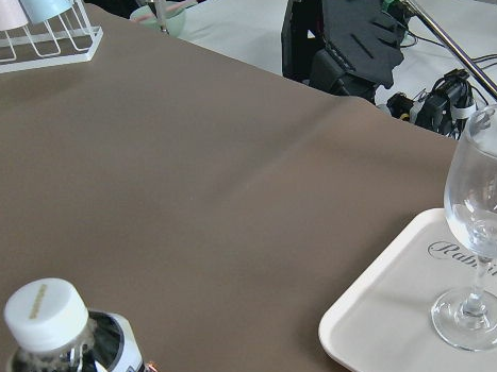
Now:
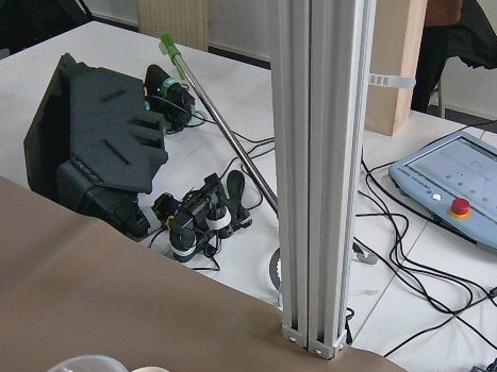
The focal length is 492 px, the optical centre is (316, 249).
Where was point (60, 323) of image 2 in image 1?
[341, 174]
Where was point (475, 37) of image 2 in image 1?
out of view
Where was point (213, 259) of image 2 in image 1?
hidden
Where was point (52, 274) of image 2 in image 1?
[324, 138]
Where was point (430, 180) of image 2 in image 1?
out of view
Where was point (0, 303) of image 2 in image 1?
[283, 157]
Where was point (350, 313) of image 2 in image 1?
out of view
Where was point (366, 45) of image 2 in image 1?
out of view
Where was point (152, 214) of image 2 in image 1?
[387, 110]
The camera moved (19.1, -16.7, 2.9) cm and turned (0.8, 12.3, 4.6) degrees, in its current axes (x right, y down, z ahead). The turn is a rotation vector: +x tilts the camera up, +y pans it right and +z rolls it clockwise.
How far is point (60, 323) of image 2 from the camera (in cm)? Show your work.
In image 1: (341, 174)
Lens distortion: small
With the camera's turn undone = (341, 174) rotated by (-0.8, -12.3, -4.6) degrees = (229, 183)
Parallax in x = 229 − 60 = 169 px
Pixels from centre = 229 − 316 = -87 px
Depth = (focal length × move right − pixels from centre × move ahead) ÷ parallax = (492 × 19.1 − (-87) × 2.9) ÷ 169 = (9397.2 − (-252.3)) ÷ 169 = 9649.5 ÷ 169 = 57.1 cm
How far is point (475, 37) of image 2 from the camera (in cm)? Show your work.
In image 1: out of view, so can't triangulate
Depth by eye ≈ 179.7 cm
